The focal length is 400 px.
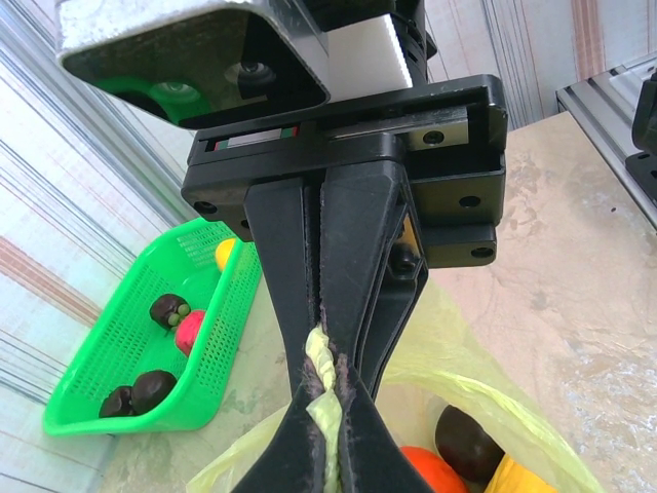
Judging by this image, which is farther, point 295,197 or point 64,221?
point 64,221

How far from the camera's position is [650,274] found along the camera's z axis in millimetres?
368

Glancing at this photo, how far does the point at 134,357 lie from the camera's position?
654 millimetres

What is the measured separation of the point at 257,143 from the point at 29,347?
0.601m

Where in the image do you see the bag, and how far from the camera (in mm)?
(323, 362), 86 mm

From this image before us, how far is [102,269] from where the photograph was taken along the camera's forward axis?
26.72 inches

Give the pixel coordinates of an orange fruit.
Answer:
(431,471)

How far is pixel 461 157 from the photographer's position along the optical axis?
119mm

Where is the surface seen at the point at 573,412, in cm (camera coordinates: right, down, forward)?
(20.4, 13.8, 32.4)

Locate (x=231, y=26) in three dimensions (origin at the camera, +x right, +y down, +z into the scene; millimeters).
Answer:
(-15, -36, 66)

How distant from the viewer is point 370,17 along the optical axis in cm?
9.6

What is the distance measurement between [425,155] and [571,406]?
1.024ft

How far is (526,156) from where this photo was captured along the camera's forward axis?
558 millimetres

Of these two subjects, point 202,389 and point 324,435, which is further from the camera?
point 202,389

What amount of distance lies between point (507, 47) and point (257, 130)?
607 mm

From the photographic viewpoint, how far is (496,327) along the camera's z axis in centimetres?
40.8

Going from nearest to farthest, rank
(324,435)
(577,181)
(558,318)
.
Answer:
(324,435) < (558,318) < (577,181)

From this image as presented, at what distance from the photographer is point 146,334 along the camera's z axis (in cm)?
68.3

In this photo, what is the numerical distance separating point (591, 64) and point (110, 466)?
90.3 cm
